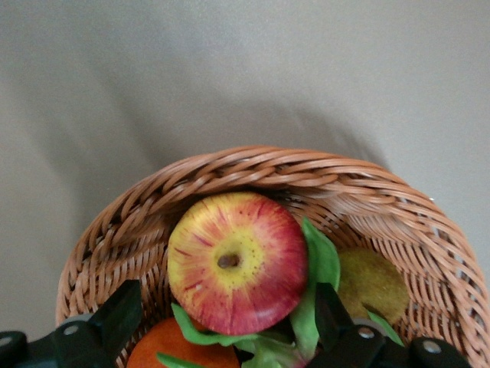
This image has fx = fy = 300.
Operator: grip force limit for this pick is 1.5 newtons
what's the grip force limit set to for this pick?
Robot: the grip force limit is 1.5 newtons.
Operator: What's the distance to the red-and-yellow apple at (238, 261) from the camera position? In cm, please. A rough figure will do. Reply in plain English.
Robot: That's 14cm.
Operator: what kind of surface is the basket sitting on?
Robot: it's on a plain, smooth grey surface.
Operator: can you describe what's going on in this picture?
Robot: a woven basket holds what looks like fruit, including a red-and-yellow apple, something orange and a brownish-green roundish item, with some green leafy pieces around them. the dark fingers of a gripper reach in from the bottom edge, and the background is plain grey.
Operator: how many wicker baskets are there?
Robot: just one
